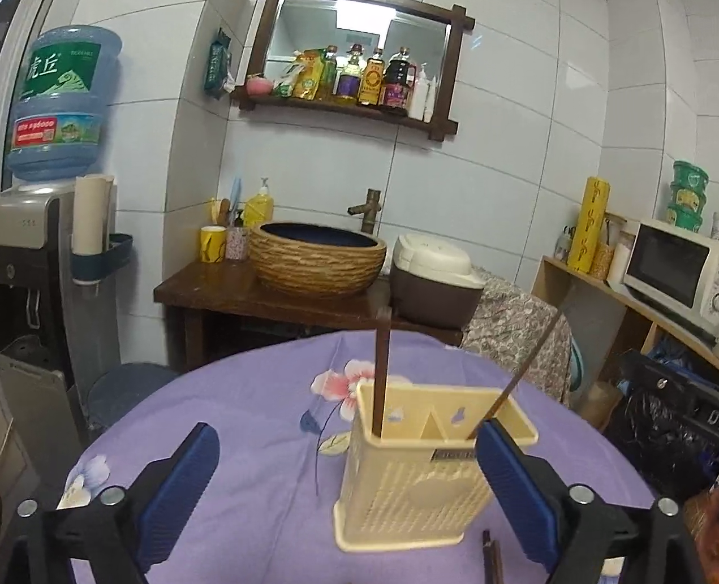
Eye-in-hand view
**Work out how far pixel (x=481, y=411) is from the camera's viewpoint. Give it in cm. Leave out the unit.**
29.2

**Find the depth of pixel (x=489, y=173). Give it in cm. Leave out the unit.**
118.6

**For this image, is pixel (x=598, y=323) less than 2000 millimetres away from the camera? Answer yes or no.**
yes

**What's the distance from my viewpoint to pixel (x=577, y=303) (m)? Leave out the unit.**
1.269

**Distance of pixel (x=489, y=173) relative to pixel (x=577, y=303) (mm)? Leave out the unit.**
654

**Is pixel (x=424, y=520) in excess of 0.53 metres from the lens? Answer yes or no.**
no

